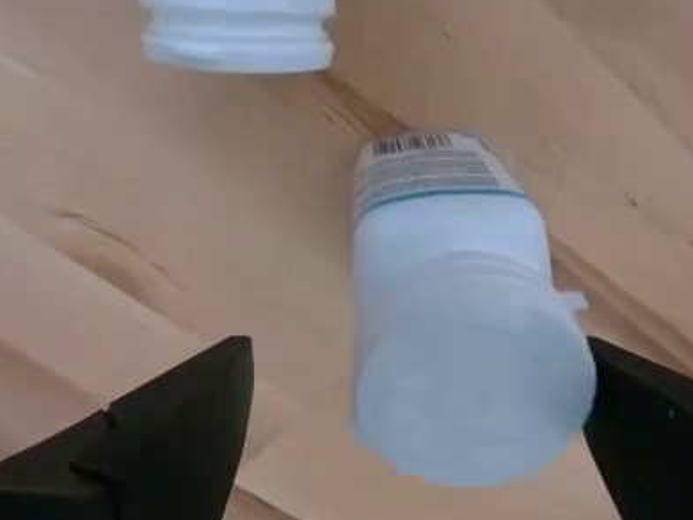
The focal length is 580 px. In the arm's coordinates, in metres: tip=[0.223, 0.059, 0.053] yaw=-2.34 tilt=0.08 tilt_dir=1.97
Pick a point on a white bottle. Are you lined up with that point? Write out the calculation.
White bottle: pixel (466, 320)
Going straight down, the gripper lands at: (418, 358)
Error right in the image ≈ 0.005 m
Error up in the image ≈ 0.019 m
Image right, in the arm's axes = (cos(yaw), sin(yaw)) = (cos(-2.34), sin(-2.34)) = (-0.696, -0.718)
Image up, in the arm's axes = (-sin(yaw), cos(yaw)) = (0.718, -0.696)
Move = error right · image right + error up · image up = 0.005 · (-0.696, -0.718) + 0.019 · (0.718, -0.696) = (0.010, -0.017) m
Target = tip + move = (0.223, 0.059) + (0.010, -0.017) = (0.233, 0.042) m
Distance to move = √(0.010² + (-0.017)²) = 0.01972 m
Lined up (within 0.02 m)? 0.01972 < 0.02, so yes
